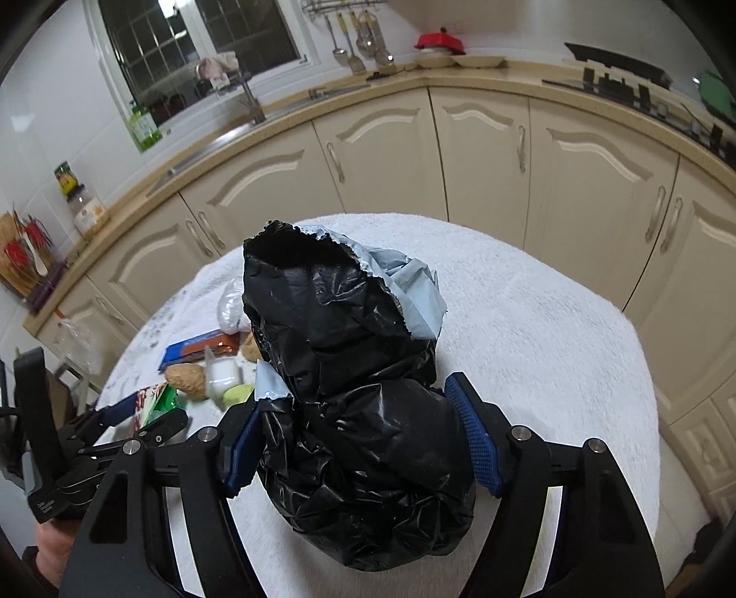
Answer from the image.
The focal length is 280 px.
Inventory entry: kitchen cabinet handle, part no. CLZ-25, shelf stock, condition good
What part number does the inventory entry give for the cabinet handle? CLZ-25
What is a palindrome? A palindrome is a word or phrase that reads the same forwards and backwards, such as "level".
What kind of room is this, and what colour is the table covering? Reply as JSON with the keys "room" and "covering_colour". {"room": "kitchen", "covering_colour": "white"}
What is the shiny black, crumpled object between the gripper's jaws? It is a black plastic bag.
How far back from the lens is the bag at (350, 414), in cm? 7.8
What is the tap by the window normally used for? Running water into the sink
